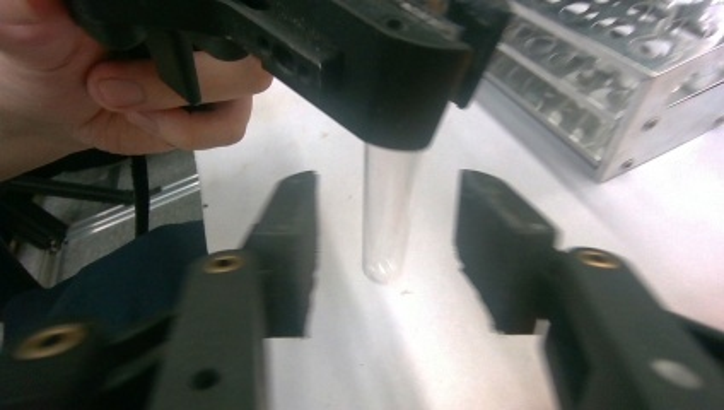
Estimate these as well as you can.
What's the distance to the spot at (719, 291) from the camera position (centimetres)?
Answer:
17.4 cm.
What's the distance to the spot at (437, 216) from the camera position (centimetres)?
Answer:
22.9 cm.
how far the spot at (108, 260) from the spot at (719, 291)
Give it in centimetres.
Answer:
39.6 cm.
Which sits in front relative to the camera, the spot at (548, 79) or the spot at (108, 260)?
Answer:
The spot at (548, 79).
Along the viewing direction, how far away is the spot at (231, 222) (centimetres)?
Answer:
25.7 cm.
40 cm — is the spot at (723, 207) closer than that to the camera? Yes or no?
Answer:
Yes.
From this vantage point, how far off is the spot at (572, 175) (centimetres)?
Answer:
22.9 cm.
